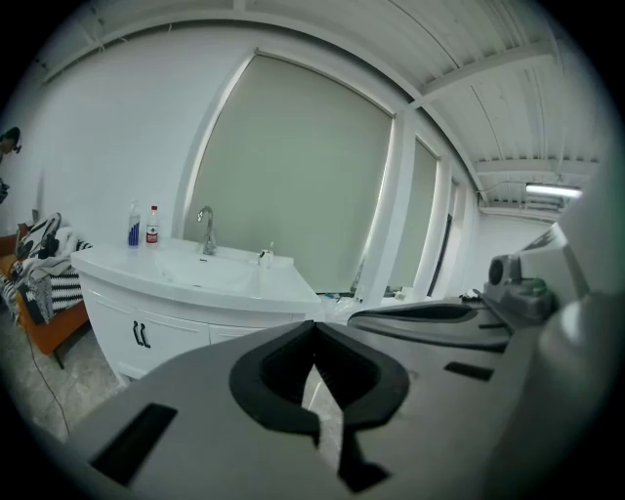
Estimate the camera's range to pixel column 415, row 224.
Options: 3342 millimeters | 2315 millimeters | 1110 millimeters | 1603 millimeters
1603 millimeters

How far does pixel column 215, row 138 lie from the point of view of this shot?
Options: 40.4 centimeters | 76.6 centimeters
76.6 centimeters

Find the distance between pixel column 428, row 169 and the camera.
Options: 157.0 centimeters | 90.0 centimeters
157.0 centimeters

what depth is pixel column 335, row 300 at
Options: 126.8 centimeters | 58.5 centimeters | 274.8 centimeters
126.8 centimeters

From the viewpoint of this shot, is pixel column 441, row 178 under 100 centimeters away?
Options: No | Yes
No

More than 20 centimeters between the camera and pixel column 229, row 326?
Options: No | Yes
Yes

